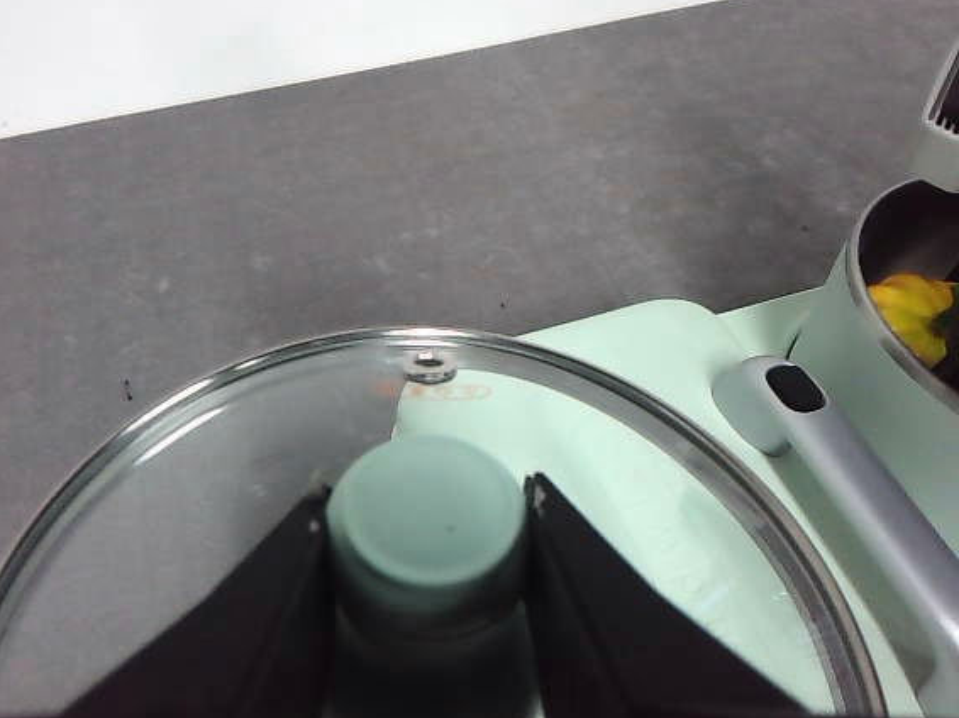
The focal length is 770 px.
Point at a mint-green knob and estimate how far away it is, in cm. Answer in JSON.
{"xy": [426, 515], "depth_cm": 10.6}
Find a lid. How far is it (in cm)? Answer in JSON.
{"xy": [173, 502], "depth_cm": 16.0}
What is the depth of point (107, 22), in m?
0.57
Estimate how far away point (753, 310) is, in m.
0.42
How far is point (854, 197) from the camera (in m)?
0.56
